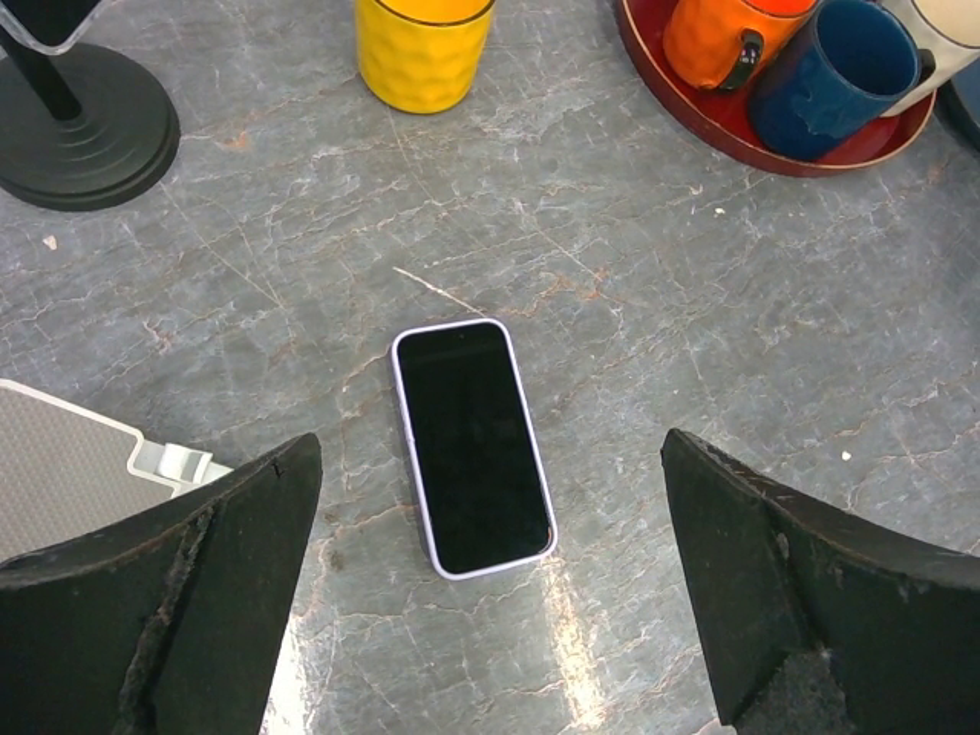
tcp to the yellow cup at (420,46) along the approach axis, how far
Approx. 30.2cm.
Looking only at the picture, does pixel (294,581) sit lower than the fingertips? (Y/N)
Y.
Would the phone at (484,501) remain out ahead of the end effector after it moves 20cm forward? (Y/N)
N.
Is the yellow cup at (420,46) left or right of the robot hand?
Left.
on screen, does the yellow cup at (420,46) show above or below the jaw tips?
Above.
